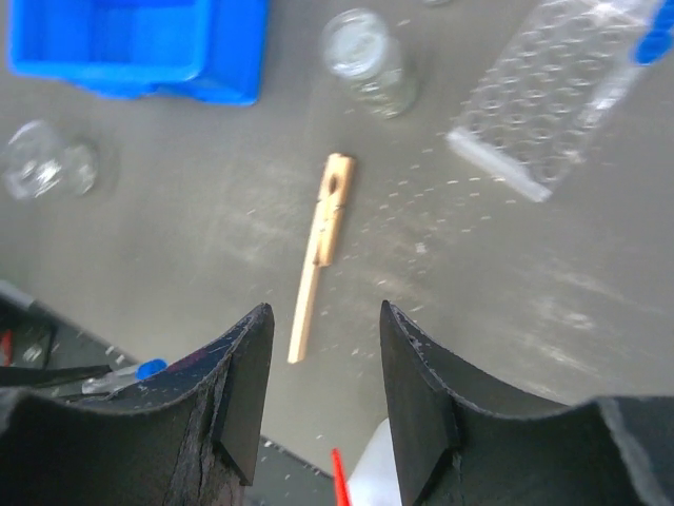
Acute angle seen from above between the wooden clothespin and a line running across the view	76°
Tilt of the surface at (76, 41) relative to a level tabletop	88°
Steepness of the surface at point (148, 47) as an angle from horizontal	1°
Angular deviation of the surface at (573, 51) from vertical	89°
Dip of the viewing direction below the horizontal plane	70°
